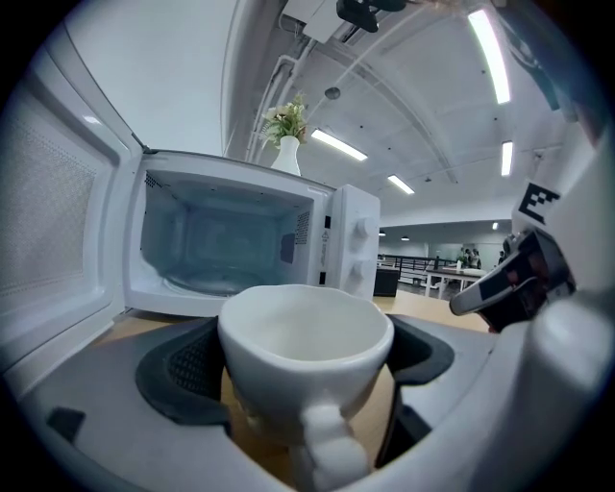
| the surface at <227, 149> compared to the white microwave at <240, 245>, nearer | the white microwave at <240, 245> |
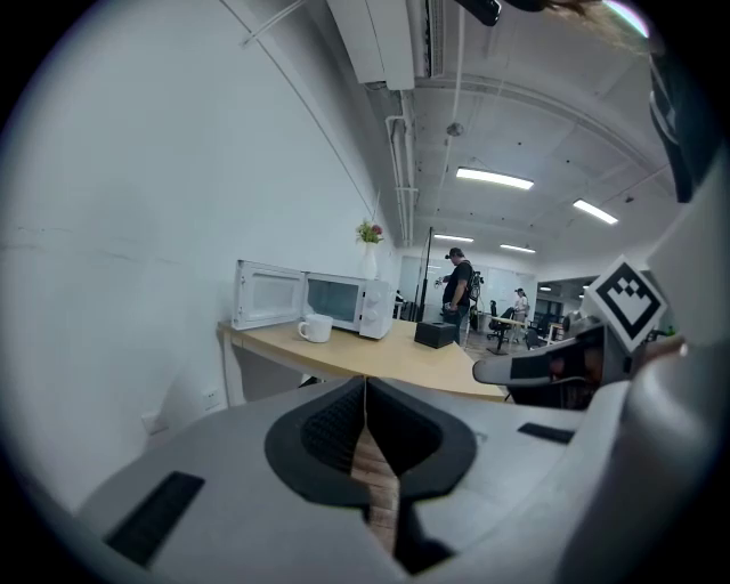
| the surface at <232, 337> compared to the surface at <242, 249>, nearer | the surface at <232, 337> |
